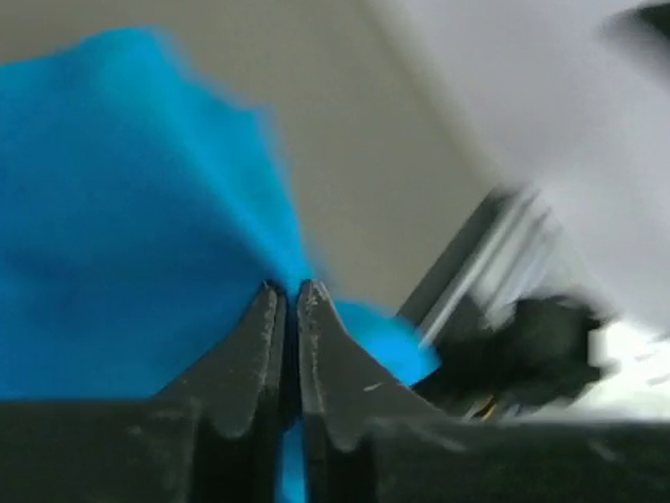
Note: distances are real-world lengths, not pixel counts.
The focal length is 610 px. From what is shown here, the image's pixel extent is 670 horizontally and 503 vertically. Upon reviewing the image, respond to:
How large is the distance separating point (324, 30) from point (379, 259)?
228mm

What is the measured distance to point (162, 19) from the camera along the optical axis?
456 millimetres

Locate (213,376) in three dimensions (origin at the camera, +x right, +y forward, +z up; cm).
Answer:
(-1.8, 8.9, -1.8)

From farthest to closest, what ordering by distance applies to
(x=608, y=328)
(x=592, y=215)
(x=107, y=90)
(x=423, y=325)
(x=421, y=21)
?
(x=592, y=215)
(x=421, y=21)
(x=423, y=325)
(x=608, y=328)
(x=107, y=90)

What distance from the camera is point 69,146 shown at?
28.8 centimetres

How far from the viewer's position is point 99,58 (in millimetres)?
298

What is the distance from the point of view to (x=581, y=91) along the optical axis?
72.4 centimetres

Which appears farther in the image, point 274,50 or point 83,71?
point 274,50

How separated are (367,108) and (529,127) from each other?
277 mm

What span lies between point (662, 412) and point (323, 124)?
0.36 metres

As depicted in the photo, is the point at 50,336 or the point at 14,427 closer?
the point at 14,427

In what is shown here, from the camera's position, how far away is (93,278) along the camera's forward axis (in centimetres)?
29.4

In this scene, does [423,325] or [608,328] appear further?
[423,325]

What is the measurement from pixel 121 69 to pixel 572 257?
0.69 metres

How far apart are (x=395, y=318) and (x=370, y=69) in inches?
9.97

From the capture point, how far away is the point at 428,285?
61.2cm

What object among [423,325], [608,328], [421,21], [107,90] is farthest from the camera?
[421,21]

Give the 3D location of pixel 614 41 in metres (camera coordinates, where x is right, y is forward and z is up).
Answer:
(0.304, 0.675, 0.229)

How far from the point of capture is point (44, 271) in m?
0.30

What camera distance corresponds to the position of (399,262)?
1.933ft

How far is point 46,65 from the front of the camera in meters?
0.32

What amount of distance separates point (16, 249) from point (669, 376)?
46.6cm

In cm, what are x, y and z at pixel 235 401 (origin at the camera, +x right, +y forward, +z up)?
(-1.3, 7.9, -1.9)
